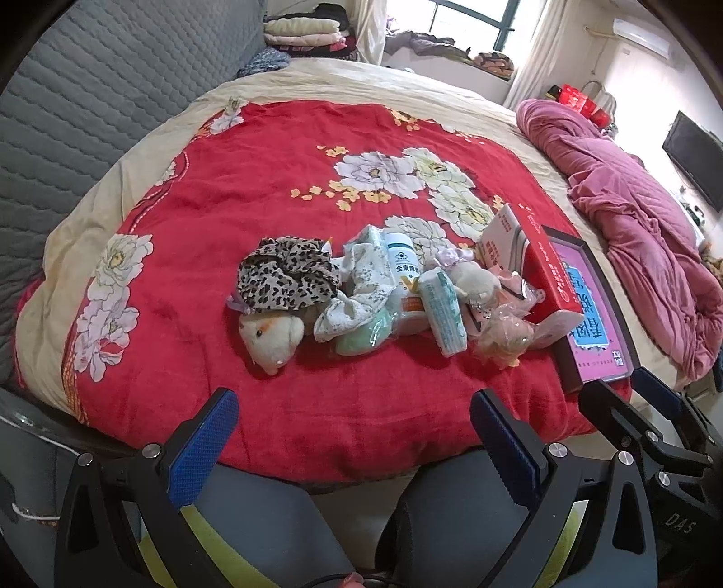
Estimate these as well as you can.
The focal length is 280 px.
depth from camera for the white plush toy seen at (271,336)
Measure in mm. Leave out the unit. 213
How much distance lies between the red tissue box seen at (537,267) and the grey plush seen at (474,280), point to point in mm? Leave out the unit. 88
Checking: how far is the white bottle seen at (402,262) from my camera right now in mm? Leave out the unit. 287
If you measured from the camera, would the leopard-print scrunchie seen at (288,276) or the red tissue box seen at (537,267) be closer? leopard-print scrunchie
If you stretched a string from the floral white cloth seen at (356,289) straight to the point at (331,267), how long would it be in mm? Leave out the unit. 31
